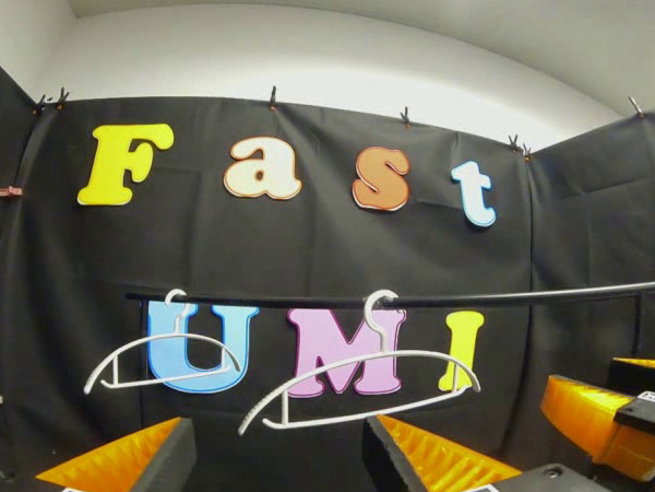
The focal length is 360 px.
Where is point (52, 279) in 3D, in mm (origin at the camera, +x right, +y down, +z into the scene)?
(-796, 103, 786)

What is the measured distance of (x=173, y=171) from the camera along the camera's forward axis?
0.985 metres

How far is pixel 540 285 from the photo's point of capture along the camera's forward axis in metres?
1.114

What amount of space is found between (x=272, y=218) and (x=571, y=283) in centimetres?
105.4

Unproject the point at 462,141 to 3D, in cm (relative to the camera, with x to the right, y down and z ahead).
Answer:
(55.4, -47.5, 128.2)

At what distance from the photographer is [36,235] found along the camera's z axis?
0.793m

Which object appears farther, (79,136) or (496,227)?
(496,227)

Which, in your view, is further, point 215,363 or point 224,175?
point 224,175

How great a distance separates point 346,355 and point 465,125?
1.185 meters

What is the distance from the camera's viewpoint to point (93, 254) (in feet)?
2.810

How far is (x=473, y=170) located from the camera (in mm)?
1239

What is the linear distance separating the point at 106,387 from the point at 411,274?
100.4cm

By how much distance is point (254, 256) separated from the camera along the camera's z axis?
99.6cm

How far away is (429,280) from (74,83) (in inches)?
79.45

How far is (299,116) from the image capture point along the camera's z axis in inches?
45.84

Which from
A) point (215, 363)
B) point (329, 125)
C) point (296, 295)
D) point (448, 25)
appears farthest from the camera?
point (448, 25)

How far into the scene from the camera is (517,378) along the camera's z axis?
3.547ft
